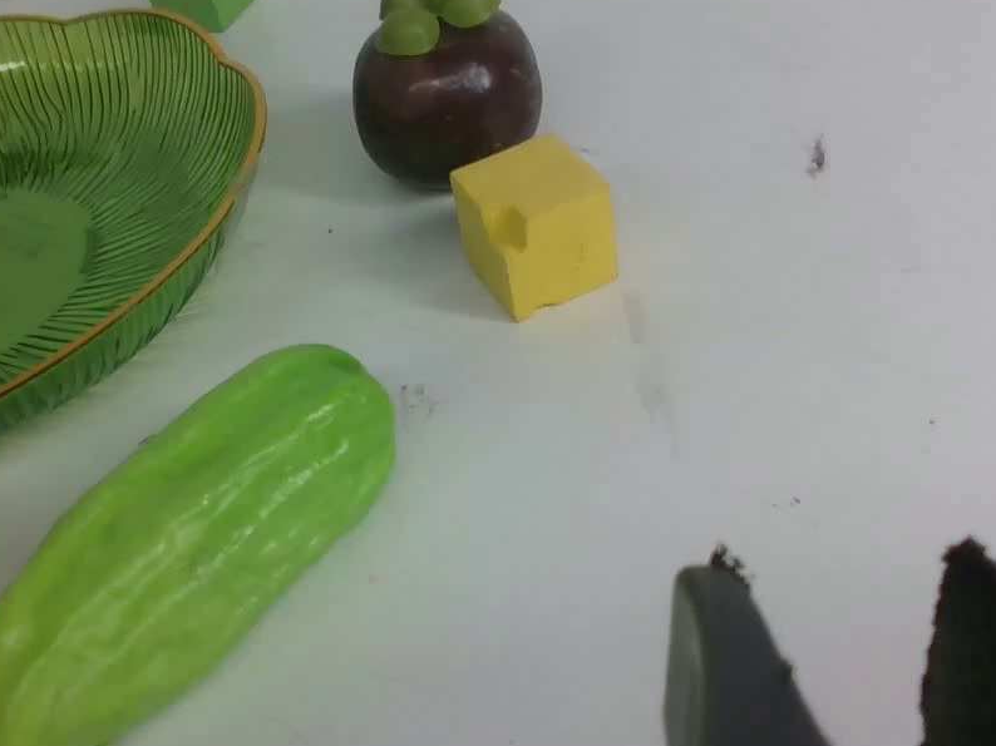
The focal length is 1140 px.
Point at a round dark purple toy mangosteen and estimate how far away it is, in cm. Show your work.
Location: (445, 104)
Edges: (354, 116), (514, 17)
Apparent size = √((514 − 354)² + (116 − 17)²) = 188 px
Real size ≈ 6.0 cm
Distance = focal length × real size ÷ apparent size = 1140 × 6.0 ÷ 188 = 36.4 cm
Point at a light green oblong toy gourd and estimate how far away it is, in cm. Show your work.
Location: (193, 541)
Edges: (84, 494), (236, 646)
Apparent size = √((236 − 84)² + (646 − 494)²) = 215 px
Real size ≈ 4.7 cm
Distance = focal length × real size ÷ apparent size = 1140 × 4.7 ÷ 215 = 24.9 cm
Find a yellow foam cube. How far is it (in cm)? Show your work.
Location: (538, 227)
Edges: (508, 149), (569, 301)
Apparent size = √((569 − 508)² + (301 − 149)²) = 164 px
Real size ≈ 4.8 cm
Distance = focal length × real size ÷ apparent size = 1140 × 4.8 ÷ 164 = 33.4 cm
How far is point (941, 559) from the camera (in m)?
0.250
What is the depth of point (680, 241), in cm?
34.6
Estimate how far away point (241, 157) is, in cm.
36.3
